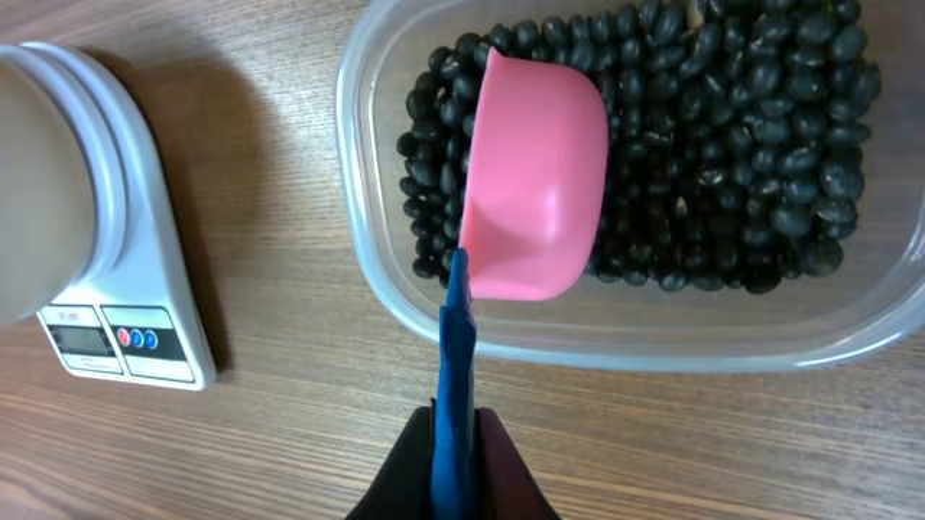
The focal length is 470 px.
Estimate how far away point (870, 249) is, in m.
0.165
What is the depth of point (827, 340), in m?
0.115
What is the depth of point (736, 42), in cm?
13.6
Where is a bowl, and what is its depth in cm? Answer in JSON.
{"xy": [617, 325], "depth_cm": 20.6}
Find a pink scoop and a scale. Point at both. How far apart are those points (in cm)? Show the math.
Pink scoop: at (538, 156), depth ~ 13.2 cm
Scale: at (120, 322), depth ~ 30.4 cm
Offset in the image plane ~ 25.4 cm
Depth offset = 30.4 - 13.2 = 17.2 cm
Straight-line distance = sqrt(offset in the image plane**2 + depth offset**2) = sqrt(25.4**2 + 17.2**2) = 30.7 cm
